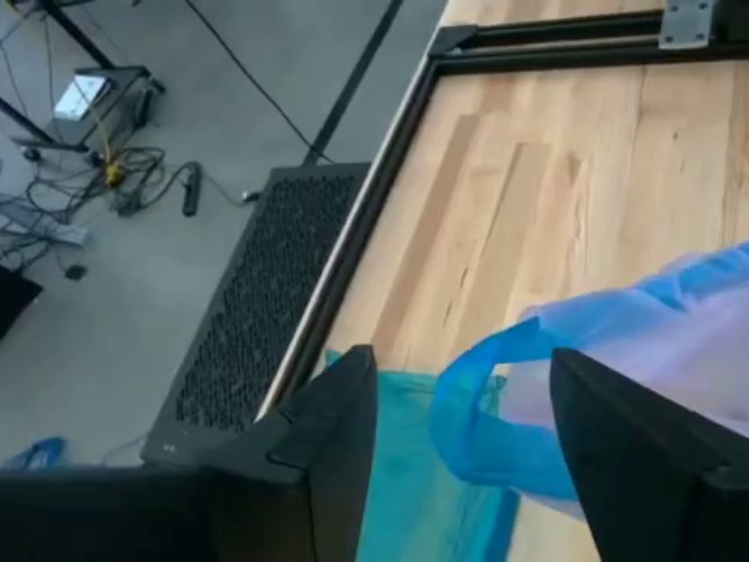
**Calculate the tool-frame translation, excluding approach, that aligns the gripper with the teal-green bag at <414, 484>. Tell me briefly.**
Move 2.0 cm left and 23.8 cm down.

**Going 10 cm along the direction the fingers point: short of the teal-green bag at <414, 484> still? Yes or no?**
Yes.

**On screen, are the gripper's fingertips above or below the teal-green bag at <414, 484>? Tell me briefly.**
The gripper's fingertips appear above the teal-green bag at <414, 484> in the frame.

